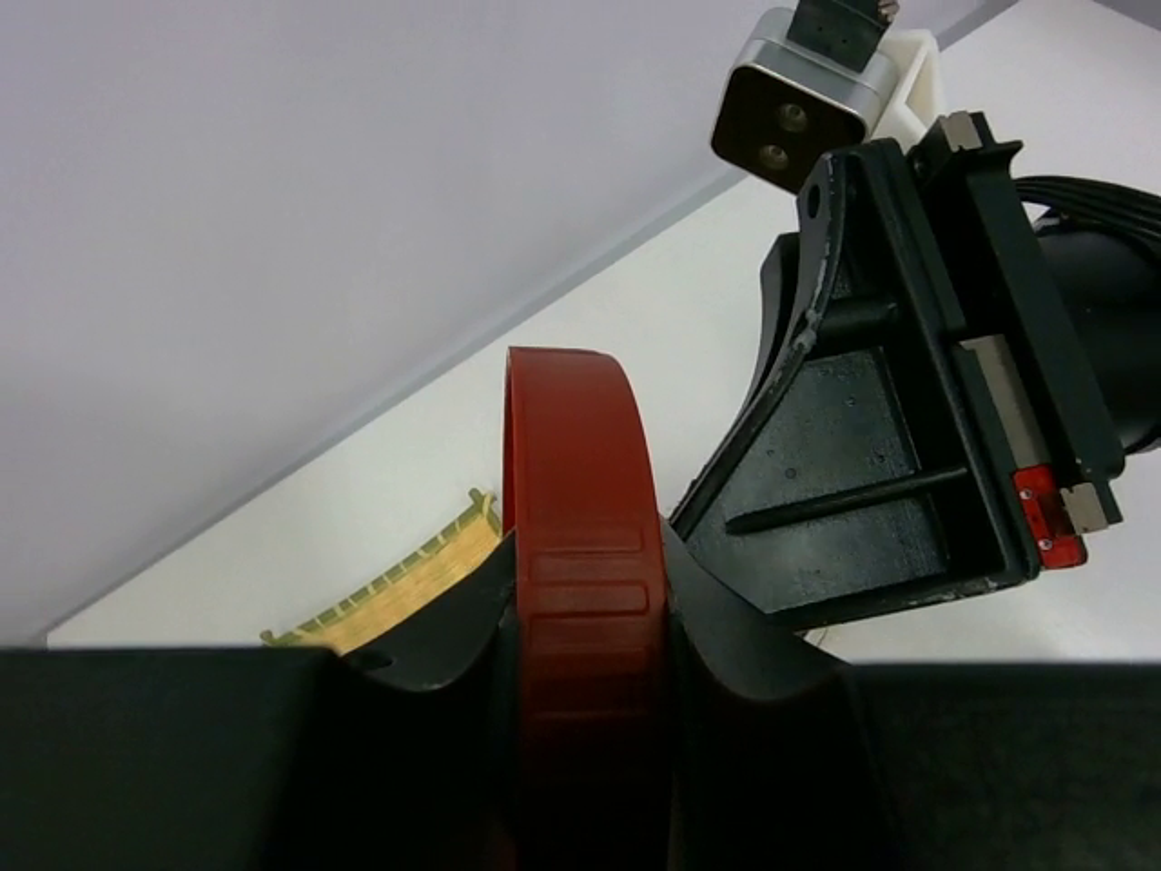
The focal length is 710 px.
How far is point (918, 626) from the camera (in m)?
0.44
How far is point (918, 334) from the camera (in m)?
0.15
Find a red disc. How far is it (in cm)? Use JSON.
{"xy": [577, 472], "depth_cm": 9.8}
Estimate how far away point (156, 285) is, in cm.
47.1
